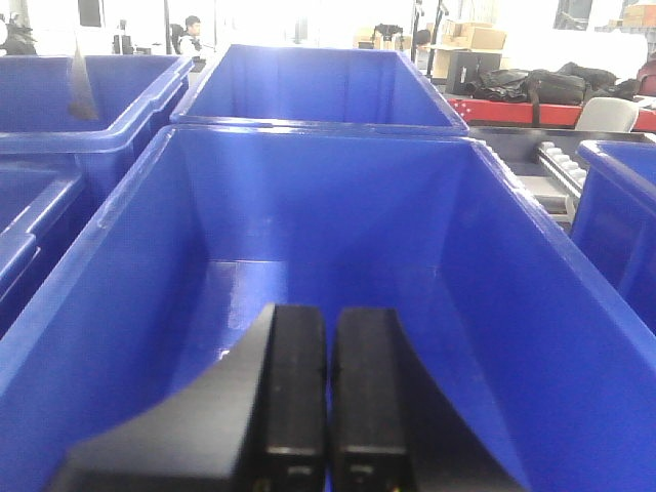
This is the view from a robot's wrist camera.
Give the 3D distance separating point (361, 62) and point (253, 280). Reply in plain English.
About 546 mm, straight-line.

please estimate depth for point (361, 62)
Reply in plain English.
958 mm.

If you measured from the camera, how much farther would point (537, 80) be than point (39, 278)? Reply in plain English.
Roughly 1954 mm.

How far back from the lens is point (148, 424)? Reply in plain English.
Looks like 69 mm.

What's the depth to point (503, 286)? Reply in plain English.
Estimated at 446 mm.

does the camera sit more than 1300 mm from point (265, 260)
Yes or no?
No

